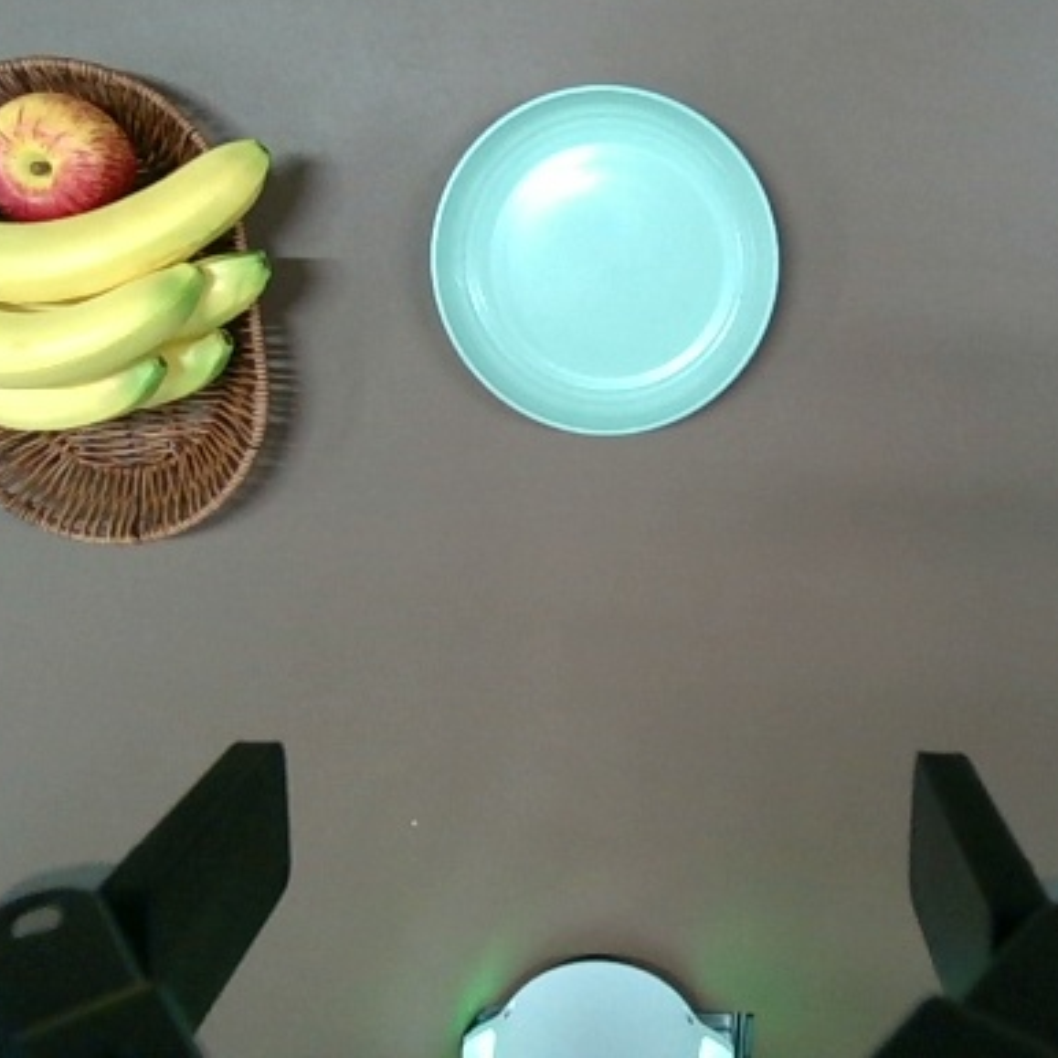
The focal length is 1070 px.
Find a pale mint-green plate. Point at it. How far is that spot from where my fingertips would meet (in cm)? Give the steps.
Where the fingertips would meet: at (602, 813), depth: about 16.4 cm
Pale mint-green plate: at (601, 250), depth: about 62.6 cm
Forward = object depth - fingertip depth = 62.6 - 16.4 = 46.2 cm
Right of the fingertips: about -2.9 cm
Down from the fingertips: about -15.7 cm
Distance = sqrt(forward^2 + right^2 + down^2) = sqrt(46.2^2 + (-2.9)^2 + (-15.7)^2) = 48.9 cm
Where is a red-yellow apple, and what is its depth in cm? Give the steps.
Pixel: (47, 154)
Edges: (38, 94), (68, 213)
Apparent size = sqrt((68 - 38)^2 + (213 - 94)^2) = 123 px
Physical size: about 6.2 cm
Distance from the camera = focal length * physical size / apparent size = 1070 * 6.2 / 123 = 53.9 cm
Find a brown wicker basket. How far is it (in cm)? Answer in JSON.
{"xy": [146, 475], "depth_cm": 64.6}
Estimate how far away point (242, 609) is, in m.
0.677
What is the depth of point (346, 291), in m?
0.635
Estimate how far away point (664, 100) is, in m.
0.589
